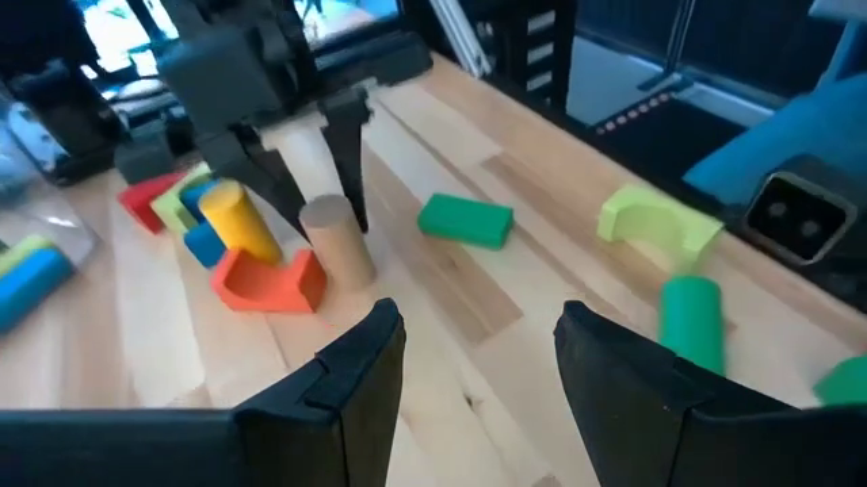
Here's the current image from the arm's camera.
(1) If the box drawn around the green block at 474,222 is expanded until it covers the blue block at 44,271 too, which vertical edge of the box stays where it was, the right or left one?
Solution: right
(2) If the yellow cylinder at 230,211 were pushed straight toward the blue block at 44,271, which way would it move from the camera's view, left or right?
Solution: left
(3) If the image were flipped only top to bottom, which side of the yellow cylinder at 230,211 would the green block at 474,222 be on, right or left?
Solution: right
